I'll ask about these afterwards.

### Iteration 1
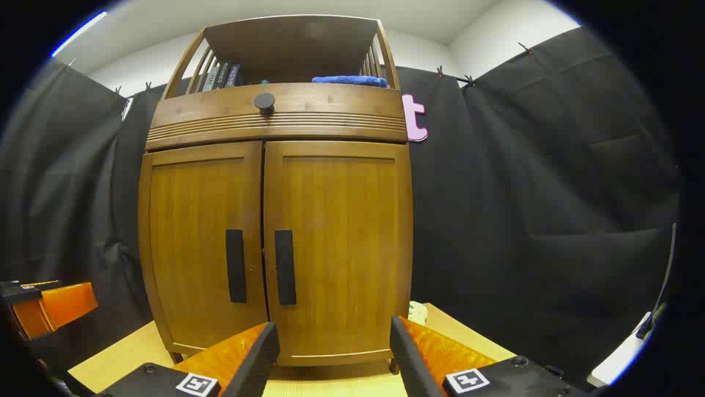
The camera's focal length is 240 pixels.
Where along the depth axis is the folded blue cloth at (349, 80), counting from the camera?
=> It's 0.521 m away.
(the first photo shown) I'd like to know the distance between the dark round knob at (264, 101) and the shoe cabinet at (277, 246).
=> roughly 0.309 m

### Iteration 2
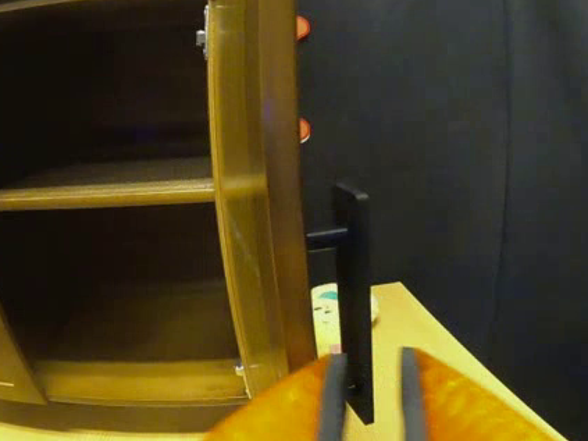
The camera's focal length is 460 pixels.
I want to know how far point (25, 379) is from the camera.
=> I'd say 0.482 m.
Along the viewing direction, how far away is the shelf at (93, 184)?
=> I'd say 0.509 m.
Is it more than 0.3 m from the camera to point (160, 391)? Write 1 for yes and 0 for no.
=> 1
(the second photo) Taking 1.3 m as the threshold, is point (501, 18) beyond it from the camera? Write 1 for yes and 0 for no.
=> 0
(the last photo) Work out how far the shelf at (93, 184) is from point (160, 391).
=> Roughly 0.319 m.
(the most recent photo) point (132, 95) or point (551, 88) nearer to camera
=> The nearer one is point (132, 95).
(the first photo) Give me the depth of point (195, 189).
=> Around 0.383 m.
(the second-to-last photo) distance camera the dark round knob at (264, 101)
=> 0.395 m.
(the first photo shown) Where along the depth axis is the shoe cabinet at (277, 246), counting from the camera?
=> Looks like 0.376 m.
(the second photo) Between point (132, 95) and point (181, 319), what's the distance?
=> I'd say 0.457 m.
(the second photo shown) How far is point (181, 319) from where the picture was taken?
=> Looks like 0.758 m.
